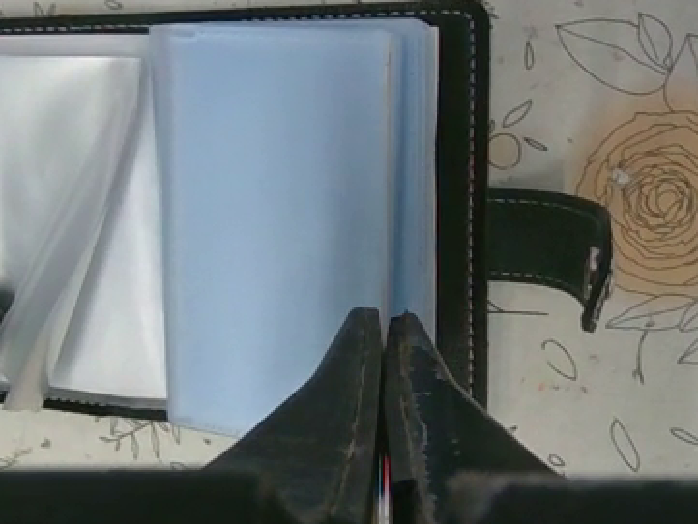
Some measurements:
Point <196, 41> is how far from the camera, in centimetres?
Approximately 18.7 centimetres.
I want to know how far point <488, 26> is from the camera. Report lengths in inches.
About 7.1 inches from the camera.
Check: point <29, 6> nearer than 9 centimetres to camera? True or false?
False
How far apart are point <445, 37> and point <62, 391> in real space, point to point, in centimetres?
Roughly 13.7 centimetres in a straight line.
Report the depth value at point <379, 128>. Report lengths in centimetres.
Estimated at 17.8 centimetres.
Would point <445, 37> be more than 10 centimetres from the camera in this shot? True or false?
True
